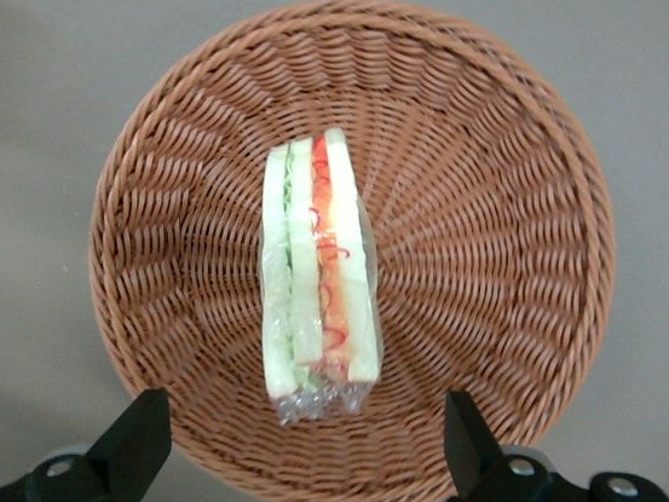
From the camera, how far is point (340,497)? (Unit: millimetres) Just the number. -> 282
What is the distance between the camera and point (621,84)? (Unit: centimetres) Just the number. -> 29.0
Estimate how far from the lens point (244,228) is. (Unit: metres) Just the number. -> 0.299
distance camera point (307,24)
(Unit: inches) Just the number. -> 9.5
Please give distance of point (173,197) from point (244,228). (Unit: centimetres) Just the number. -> 4.7
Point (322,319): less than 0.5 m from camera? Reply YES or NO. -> YES
